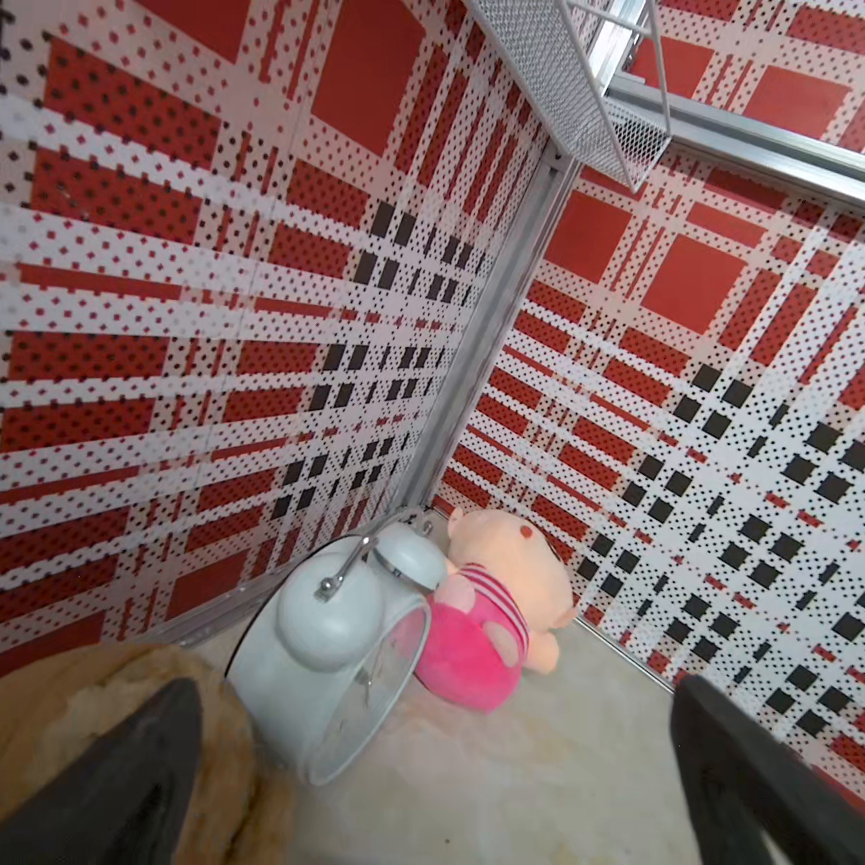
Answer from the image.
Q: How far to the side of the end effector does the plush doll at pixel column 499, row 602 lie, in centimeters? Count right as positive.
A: 5.1
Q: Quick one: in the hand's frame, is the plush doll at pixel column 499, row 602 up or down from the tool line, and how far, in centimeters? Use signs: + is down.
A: 18.3
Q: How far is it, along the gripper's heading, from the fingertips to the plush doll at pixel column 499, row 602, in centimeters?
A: 20.5
